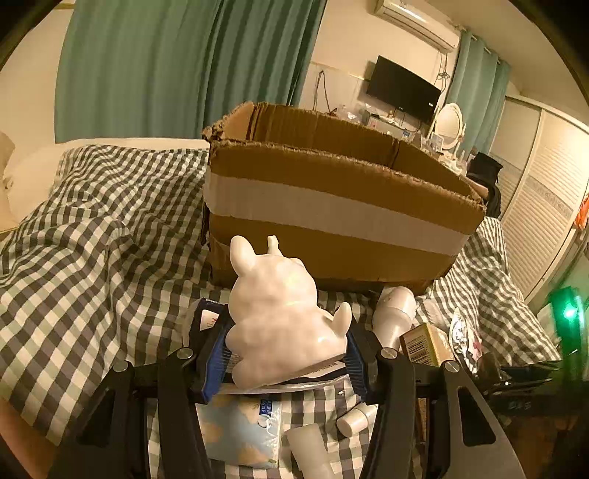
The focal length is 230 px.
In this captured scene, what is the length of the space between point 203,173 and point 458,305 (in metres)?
0.480

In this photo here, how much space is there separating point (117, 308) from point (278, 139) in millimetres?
307

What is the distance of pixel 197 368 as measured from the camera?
69mm

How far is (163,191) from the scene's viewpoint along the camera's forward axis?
1.012 feet

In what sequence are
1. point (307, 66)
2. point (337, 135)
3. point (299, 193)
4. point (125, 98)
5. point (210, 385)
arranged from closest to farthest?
point (210, 385) → point (299, 193) → point (337, 135) → point (125, 98) → point (307, 66)

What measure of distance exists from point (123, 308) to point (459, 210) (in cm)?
30.3

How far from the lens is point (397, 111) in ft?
5.335

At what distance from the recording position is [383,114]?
1.663 m

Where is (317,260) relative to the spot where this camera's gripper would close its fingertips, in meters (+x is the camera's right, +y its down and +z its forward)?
(0.026, -0.028, 0.051)

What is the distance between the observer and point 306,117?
0.301m

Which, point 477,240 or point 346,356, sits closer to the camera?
point 346,356

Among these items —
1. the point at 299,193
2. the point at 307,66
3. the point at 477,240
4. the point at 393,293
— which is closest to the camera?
the point at 299,193

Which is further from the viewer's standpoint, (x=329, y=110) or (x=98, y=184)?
(x=329, y=110)

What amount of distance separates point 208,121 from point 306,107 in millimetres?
910

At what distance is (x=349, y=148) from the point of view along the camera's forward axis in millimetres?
333

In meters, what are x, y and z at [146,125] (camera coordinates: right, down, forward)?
(-0.827, -0.751, 1.006)

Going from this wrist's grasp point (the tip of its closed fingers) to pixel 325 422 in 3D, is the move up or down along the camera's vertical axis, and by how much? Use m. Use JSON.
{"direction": "down", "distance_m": 0.098}

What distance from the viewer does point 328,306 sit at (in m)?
0.215

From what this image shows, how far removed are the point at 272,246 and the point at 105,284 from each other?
0.546 ft

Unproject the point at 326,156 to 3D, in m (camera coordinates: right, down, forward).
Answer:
(0.024, -0.057, 0.126)

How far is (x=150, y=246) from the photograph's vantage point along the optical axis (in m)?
0.227

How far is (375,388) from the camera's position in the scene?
63mm

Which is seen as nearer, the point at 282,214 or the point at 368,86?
the point at 282,214

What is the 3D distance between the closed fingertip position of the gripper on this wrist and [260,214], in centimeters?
6.4

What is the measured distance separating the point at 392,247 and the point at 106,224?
10.70 inches

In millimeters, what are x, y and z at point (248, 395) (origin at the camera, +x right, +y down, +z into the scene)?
(-25, 98, 131)

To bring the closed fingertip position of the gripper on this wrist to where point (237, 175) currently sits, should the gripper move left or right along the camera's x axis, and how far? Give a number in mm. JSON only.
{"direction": "left", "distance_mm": 29}
